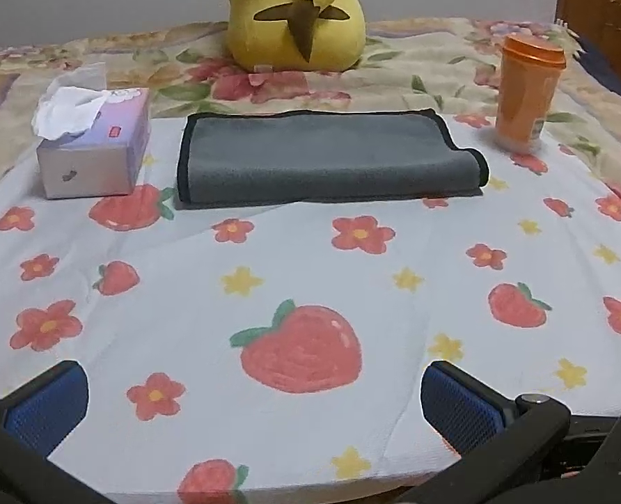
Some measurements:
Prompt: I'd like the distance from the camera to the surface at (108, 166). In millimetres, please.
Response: 446 mm

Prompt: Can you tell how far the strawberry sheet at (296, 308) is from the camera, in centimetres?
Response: 35.7 cm

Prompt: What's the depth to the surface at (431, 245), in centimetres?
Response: 42.5 cm

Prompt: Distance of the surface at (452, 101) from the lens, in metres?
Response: 0.732 m

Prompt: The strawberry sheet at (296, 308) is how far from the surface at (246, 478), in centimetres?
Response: 13.5 cm

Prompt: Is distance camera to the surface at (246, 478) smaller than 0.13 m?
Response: no

